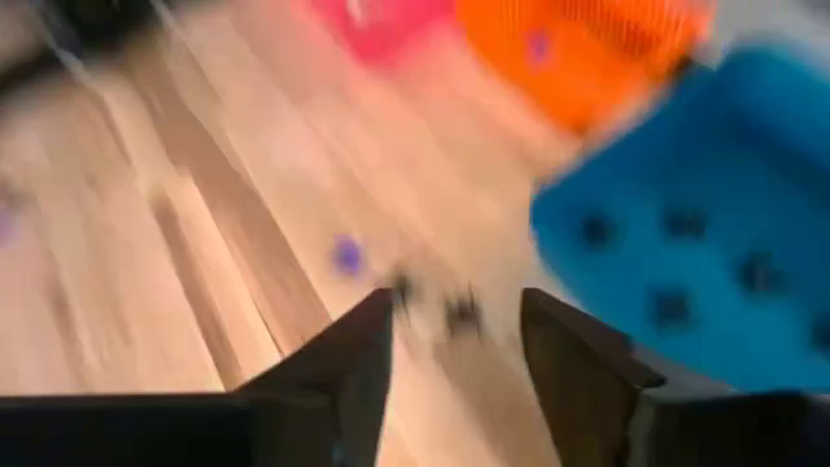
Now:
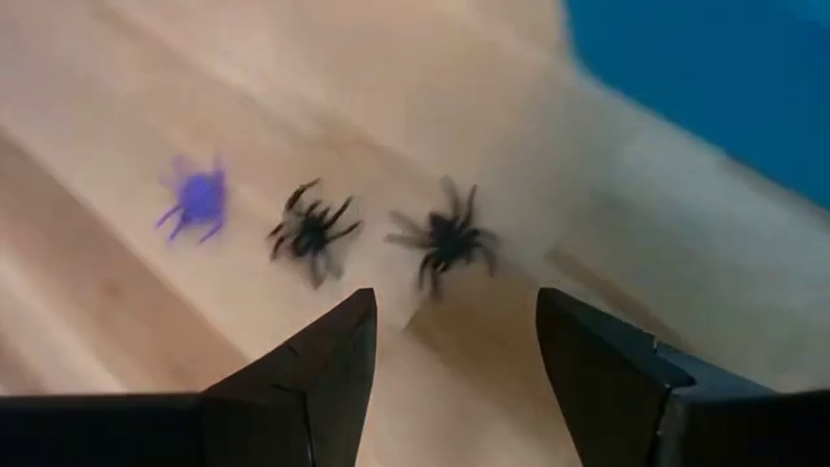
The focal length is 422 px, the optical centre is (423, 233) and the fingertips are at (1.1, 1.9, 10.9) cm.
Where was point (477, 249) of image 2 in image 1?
[474, 322]
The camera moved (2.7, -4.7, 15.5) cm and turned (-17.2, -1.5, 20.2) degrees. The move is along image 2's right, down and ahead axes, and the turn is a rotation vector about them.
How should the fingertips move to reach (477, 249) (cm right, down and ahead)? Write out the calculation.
Match in image 1: (474, 322)
Lens distortion: small
Without the rotation = (474, 322) rotated by (17.2, 1.5, -20.2) degrees = (490, 172)
Disparity in y = 172 − 249 = -77 px
Pixels from centre = 172 − 233 = -61 px
Depth = (focal length × move down − pixels from centre × move ahead) / disparity = (422 × (-4.7) − (-61) × 15.5) / (-77) = (-1983.4 − (-945.5)) / (-77) = -1037.9 / (-77) = 13.5 cm
Right of the camera = (x − centre x) × depth / focal length = (477 − 423) × 13.5 / 422 = 1.7 cm
Down from the camera = (y − centre y) × depth / focal length = (249 − 233) × 13.5 / 422 = 0.5 cm
From the fingertips = (right, down, depth) − fingertips = (1.7, 0.5, 13.5) − (1.1, 1.9, 10.9) = (0.6, -1.4, 2.6) cm
Would the fingertips close on that exact spot? no
